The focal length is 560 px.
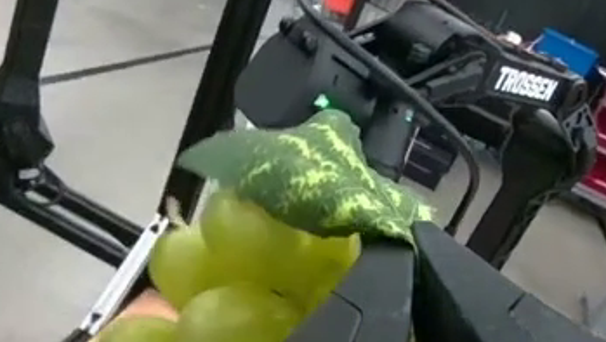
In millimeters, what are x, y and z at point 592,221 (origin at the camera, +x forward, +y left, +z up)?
(4139, -2219, -387)

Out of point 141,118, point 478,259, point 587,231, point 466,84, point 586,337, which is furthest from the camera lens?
point 587,231

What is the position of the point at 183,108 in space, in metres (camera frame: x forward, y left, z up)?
(3.287, 0.680, 0.361)

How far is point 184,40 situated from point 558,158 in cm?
401.2

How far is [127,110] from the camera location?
3.016m

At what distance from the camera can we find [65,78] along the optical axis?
3.070m

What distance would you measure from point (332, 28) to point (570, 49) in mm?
4064

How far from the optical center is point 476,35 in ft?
1.220

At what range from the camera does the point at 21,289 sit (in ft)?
5.874

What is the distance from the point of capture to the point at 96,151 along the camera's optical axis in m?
2.573

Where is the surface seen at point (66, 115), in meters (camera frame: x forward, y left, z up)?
(2.740, 1.106, 0.265)

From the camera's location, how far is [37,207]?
788 mm

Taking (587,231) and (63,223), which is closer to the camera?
(63,223)

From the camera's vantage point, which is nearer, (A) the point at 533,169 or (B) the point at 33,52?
(A) the point at 533,169

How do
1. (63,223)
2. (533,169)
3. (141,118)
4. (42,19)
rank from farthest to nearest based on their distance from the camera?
1. (141,118)
2. (63,223)
3. (42,19)
4. (533,169)

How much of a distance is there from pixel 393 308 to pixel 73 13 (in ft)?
14.048

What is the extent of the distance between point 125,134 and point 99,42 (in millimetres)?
1131

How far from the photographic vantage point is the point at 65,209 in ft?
2.657

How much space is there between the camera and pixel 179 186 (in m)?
0.690

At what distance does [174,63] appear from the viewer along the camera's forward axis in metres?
3.794

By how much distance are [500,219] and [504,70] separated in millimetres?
229

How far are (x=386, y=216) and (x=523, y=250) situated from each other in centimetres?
348.4

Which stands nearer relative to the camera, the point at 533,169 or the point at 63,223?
the point at 533,169
